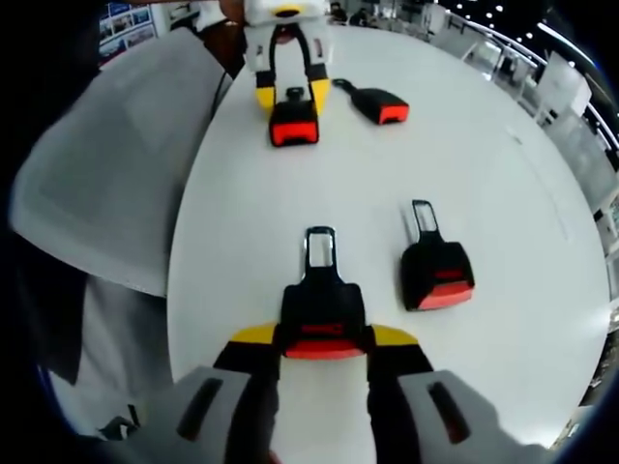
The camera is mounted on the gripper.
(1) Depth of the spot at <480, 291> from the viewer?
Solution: 132 millimeters
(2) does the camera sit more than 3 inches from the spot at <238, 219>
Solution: yep
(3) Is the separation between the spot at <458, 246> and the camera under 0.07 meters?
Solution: nope
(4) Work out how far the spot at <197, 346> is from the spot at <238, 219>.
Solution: 110 millimeters
